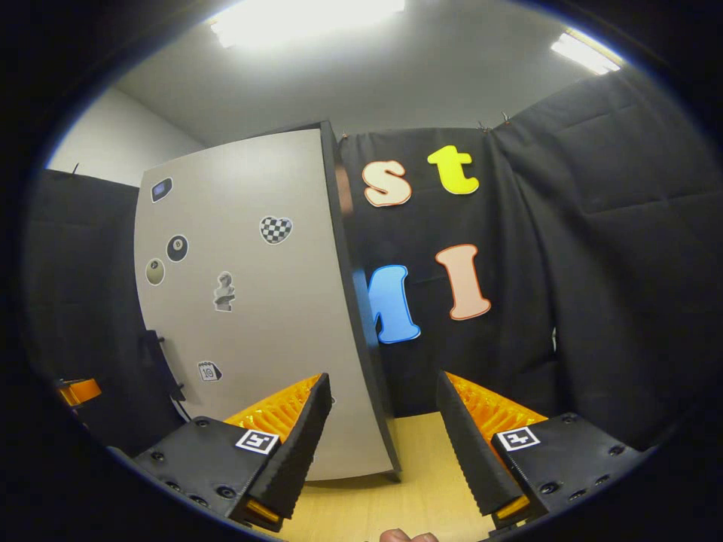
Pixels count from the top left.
Find the distance between the spot at (300, 371) and the camera.
A. 19.1cm
B. 30.5cm
C. 48.8cm
D. 11.9cm

B

Find the distance between the spot at (562, 397) and the camera.
A. 51.4cm
B. 25.4cm

A

Find the distance between the spot at (235, 288) and the camera.
A. 12.8cm
B. 31.0cm
C. 8.3cm
D. 20.0cm

B

Find the distance between the spot at (297, 367) and the camera.
A. 64.9cm
B. 30.6cm

B

Find the distance between the spot at (531, 334) and the camera.
A. 31.8cm
B. 66.9cm

B

Find the distance between the spot at (285, 192) and the camera.
A. 32.5cm
B. 15.7cm

A

In the actual world, the spot at (562, 397) is how far from the spot at (285, 192)?
A. 345.4cm
B. 106.6cm
C. 191.9cm

B

Checking: how far is the spot at (297, 367) from the spot at (235, 288)?
A. 9.7cm
B. 15.4cm

B

